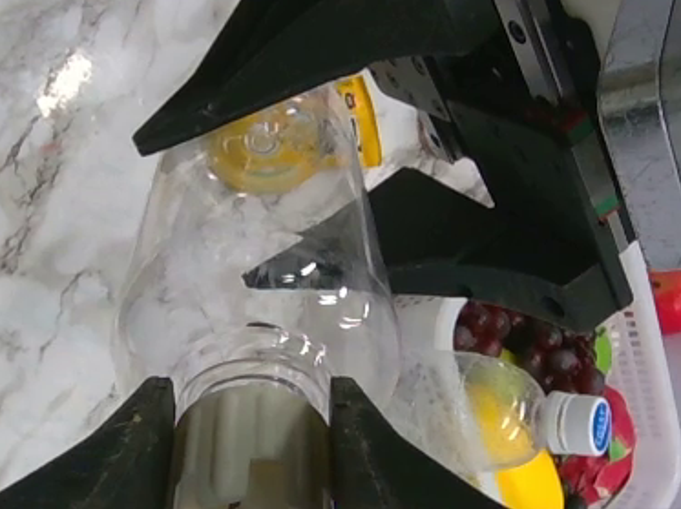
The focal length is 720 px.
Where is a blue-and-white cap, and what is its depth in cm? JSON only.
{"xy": [581, 420], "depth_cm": 35.1}
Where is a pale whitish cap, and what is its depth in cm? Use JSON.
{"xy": [245, 498], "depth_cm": 12.2}
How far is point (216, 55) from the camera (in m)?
0.23
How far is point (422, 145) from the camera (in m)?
0.58
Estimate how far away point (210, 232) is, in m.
0.17
